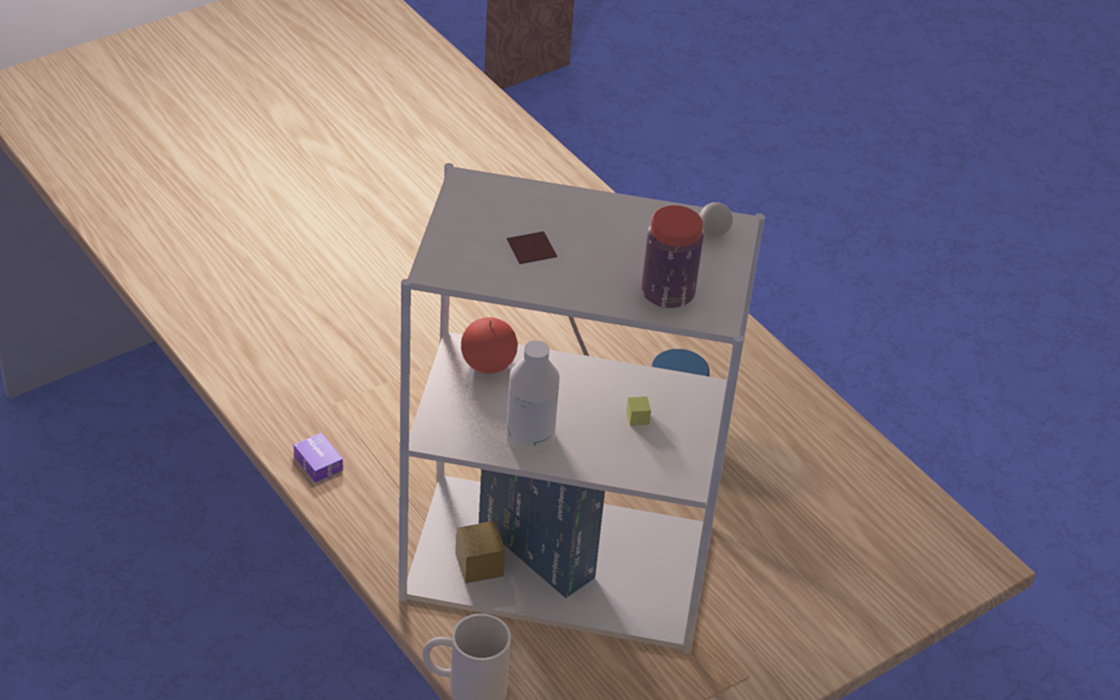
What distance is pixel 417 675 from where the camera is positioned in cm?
345.7

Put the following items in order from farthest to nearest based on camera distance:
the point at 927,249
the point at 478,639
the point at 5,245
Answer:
the point at 927,249 → the point at 5,245 → the point at 478,639

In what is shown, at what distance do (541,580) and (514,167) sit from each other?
899mm

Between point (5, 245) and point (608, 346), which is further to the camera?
point (5, 245)

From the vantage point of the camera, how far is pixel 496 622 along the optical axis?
8.115 ft

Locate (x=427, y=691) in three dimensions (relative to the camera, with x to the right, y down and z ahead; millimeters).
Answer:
(-229, 590, 3434)

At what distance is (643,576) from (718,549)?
0.123 m

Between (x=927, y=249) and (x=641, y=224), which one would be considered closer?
(x=641, y=224)

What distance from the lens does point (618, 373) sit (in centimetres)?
254.5

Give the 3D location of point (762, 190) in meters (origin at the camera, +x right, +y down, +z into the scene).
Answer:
(0.459, -0.362, 4.505)

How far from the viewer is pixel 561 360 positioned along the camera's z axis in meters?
2.555

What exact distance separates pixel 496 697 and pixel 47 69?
5.030 feet

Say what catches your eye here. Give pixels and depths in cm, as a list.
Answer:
- box [318, 458]: 276.1 cm
- bottle [533, 401]: 236.9 cm

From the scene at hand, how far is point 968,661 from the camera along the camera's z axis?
355.4cm

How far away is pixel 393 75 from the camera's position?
346.7 cm

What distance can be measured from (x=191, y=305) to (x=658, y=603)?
0.883 meters

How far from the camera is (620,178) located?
450.4 centimetres

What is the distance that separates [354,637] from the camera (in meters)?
3.510
